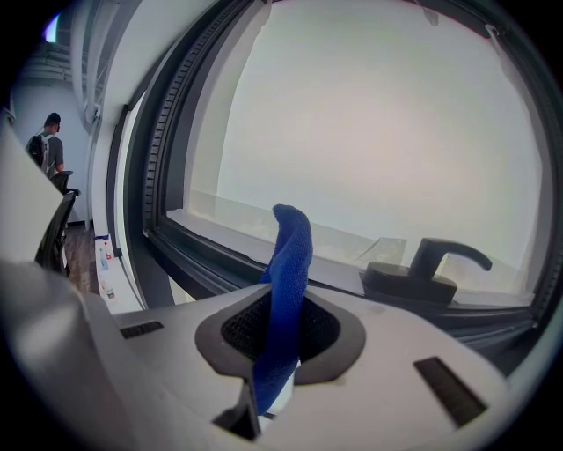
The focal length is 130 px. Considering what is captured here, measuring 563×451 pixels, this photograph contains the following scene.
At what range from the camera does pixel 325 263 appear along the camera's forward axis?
0.144 metres

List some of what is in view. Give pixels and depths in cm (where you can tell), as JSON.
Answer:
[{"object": "handle", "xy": [428, 264]}, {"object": "blue cloth", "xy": [289, 264], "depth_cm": 8.6}]

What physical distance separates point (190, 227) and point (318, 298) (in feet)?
0.649

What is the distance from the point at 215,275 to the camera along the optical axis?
5.02 inches

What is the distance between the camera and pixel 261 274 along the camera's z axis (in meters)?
0.120

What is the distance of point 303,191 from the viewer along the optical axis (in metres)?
0.157

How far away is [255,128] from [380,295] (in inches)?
9.96

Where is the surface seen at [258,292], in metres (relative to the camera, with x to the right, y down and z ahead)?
(-0.018, 0.050, 0.085)

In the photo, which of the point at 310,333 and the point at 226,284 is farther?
the point at 226,284

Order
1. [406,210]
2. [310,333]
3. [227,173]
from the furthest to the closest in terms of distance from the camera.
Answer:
[227,173] → [406,210] → [310,333]

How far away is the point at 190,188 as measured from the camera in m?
0.233

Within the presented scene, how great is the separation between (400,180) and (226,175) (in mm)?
236

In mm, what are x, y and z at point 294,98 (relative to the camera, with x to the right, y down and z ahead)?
(13, -169, 144)

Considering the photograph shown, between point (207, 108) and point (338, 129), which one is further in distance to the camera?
point (207, 108)

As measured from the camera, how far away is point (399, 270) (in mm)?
103

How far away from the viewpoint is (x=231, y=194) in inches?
7.75

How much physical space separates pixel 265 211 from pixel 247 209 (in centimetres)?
2.9

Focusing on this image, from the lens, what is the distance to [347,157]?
0.439 ft
